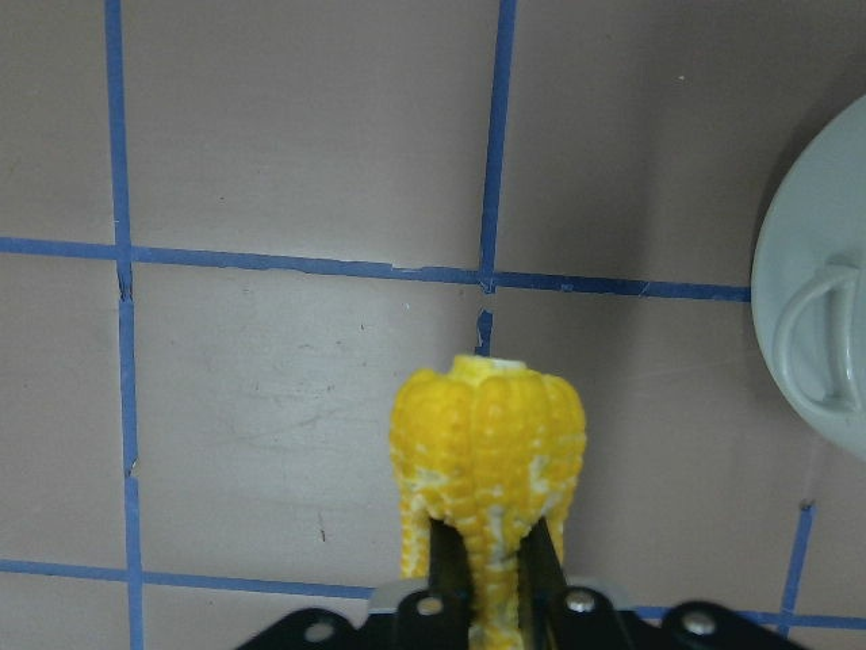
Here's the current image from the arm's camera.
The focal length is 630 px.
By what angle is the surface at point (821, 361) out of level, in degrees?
78

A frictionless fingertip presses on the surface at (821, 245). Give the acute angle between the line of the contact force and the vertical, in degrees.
87

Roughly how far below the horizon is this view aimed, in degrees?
78

